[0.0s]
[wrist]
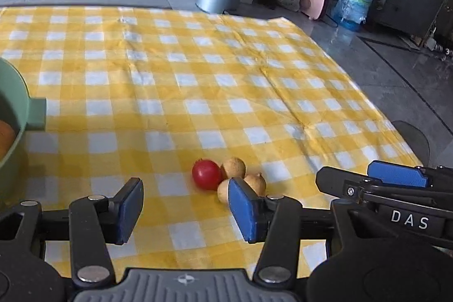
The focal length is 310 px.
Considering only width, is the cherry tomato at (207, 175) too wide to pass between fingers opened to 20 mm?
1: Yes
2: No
1
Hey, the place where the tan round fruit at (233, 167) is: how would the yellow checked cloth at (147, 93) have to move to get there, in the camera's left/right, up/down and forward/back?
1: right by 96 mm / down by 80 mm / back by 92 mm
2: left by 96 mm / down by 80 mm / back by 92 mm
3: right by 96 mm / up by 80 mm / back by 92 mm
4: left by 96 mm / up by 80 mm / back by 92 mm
1
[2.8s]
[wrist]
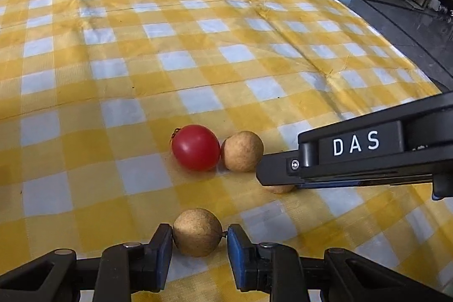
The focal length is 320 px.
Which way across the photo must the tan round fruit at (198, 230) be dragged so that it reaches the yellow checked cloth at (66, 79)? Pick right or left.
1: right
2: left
2
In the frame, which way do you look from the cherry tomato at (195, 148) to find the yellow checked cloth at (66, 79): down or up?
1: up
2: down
1
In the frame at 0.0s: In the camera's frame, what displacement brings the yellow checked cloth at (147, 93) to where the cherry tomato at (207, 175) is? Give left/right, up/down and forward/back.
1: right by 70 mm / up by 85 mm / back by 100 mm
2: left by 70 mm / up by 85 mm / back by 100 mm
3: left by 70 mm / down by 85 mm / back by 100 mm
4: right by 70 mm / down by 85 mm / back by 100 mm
4
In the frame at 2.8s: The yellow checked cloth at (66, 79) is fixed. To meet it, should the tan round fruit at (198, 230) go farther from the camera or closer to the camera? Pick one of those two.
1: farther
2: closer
1
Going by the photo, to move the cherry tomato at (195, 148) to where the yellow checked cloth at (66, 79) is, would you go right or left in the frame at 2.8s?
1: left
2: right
1
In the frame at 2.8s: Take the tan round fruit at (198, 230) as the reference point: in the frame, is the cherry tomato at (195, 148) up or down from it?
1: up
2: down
1
